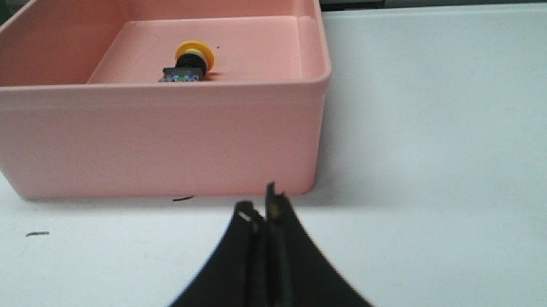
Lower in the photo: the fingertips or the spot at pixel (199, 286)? the spot at pixel (199, 286)
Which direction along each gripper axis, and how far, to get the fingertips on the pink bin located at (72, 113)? 11.5 centimeters left; 2.5 centimeters down; 15.6 centimeters forward
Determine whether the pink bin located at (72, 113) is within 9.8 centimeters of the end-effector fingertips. no
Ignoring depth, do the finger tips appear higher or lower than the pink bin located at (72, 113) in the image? lower
